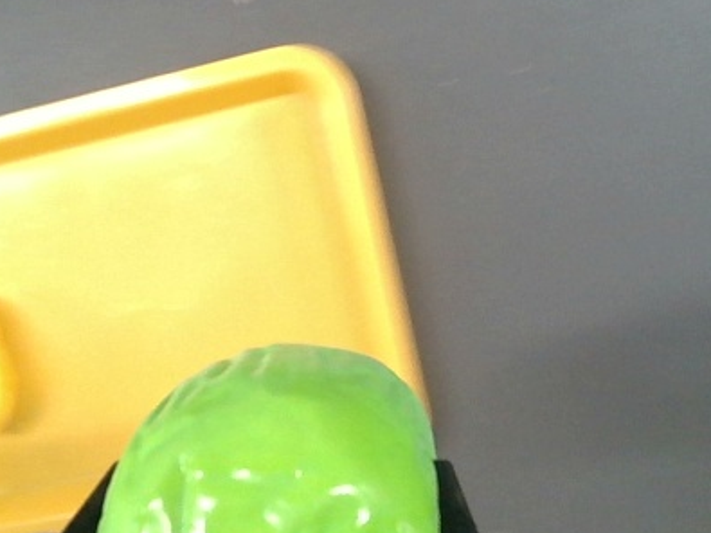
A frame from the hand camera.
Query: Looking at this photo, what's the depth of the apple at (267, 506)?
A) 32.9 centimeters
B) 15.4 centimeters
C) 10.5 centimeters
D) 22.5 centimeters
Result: C
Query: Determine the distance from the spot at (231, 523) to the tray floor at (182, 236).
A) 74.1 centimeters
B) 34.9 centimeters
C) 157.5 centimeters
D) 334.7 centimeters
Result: B
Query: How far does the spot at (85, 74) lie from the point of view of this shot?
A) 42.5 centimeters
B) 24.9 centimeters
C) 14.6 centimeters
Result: A
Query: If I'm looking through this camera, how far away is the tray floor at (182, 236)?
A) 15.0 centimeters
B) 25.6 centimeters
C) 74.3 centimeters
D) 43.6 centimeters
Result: D
